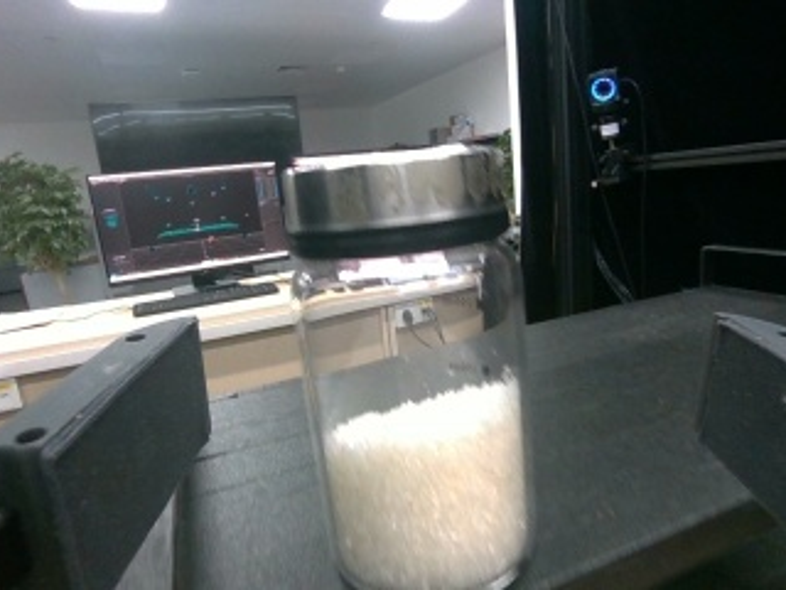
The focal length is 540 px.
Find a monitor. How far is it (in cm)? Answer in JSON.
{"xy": [190, 222], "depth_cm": 162.4}
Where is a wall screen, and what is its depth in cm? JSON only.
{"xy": [192, 136], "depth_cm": 451.8}
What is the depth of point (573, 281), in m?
1.308
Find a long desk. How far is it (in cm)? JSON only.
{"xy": [72, 323], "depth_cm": 145.4}
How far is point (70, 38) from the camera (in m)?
3.604
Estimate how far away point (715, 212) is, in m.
1.083
